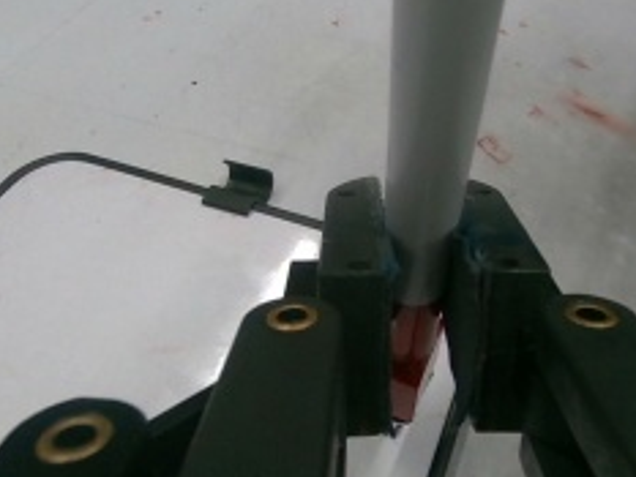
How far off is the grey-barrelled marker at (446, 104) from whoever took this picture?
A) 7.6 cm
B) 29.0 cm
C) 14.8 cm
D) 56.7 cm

A) 7.6 cm

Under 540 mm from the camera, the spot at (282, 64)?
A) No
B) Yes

B) Yes

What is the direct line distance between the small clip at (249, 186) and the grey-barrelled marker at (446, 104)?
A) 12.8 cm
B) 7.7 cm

A) 12.8 cm

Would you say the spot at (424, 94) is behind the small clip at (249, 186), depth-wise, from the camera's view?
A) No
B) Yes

A) No

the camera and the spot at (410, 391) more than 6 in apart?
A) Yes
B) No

B) No

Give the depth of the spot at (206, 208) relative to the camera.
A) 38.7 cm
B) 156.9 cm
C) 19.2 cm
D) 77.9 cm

C) 19.2 cm

